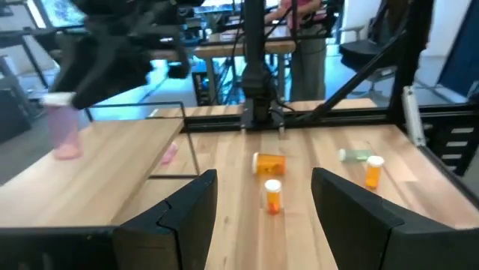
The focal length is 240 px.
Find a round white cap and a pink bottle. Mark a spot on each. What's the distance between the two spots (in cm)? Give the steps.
Round white cap: at (58, 98), depth ≈ 21.4 cm
Pink bottle: at (62, 113), depth ≈ 21.6 cm
Offset in the image plane ≈ 1.3 cm
Depth offset = 21.6 - 21.4 = 0.2 cm
Straight-line distance = √(offset in the image plane² + depth offset²) = √(1.3² + 0.2²) = 1.3 cm
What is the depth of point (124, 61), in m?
0.244
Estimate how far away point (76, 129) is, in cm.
22.8
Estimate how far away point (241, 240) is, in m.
0.396
